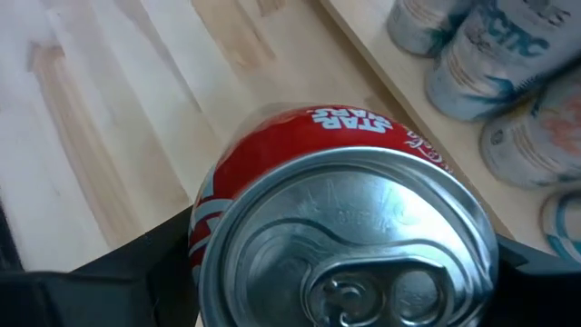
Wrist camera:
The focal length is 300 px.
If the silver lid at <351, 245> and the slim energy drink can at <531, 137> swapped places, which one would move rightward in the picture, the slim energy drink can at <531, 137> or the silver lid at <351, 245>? The silver lid
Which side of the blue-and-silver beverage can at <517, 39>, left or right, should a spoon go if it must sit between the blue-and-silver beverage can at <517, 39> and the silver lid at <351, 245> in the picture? Left
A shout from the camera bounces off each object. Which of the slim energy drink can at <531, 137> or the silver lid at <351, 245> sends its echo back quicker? The silver lid
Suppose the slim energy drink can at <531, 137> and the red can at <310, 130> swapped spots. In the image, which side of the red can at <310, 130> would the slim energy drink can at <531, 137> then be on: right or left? Left
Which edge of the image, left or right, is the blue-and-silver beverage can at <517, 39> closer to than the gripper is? Right
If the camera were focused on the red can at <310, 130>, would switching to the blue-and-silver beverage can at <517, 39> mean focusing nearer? No
